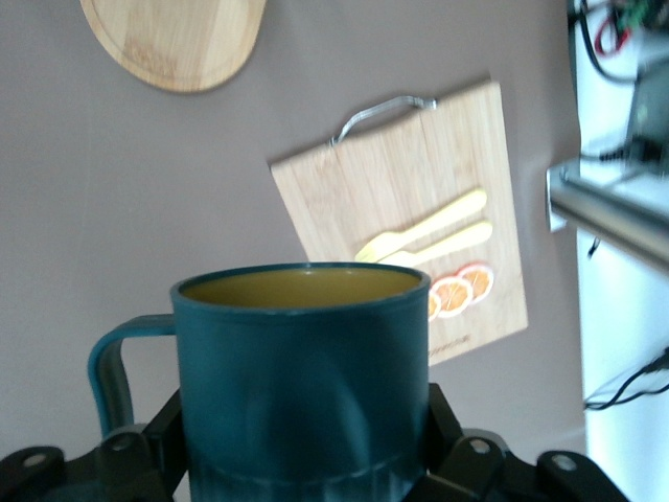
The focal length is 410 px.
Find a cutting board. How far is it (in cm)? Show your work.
Pixel: (182, 46)
Edge pixels: (102, 46), (253, 46)
Span in the image = 253 - 102 = 151 px
Physical span ≈ 12.0 cm
Depth = focal length × physical span / span in the image = 410 × 12.0 / 151 = 32.6 cm
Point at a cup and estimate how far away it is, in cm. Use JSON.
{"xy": [303, 356], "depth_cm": 9.1}
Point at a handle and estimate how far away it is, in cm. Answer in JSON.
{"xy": [108, 377], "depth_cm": 13.9}
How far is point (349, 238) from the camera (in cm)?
43.8
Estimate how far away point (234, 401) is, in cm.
9.6
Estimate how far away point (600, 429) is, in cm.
73.8
